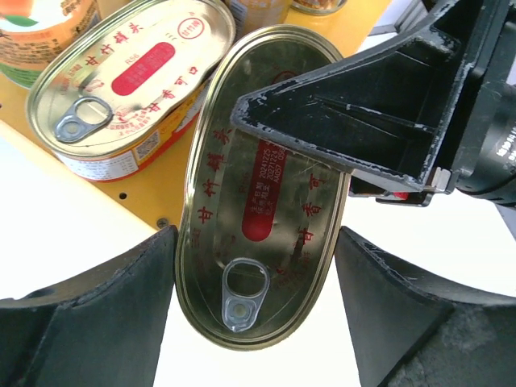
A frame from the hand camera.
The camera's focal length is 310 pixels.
Q: Give the along-axis distance from the fingertip plane to the small can located at (38, 28).
A: 9.4 cm
Q: What's the spacing between the jaw tips and the tin located at (264, 205)?
A: 1.7 cm
Q: If the gripper were to line up with the small can located at (38, 28), would it shift left or right?
A: Left
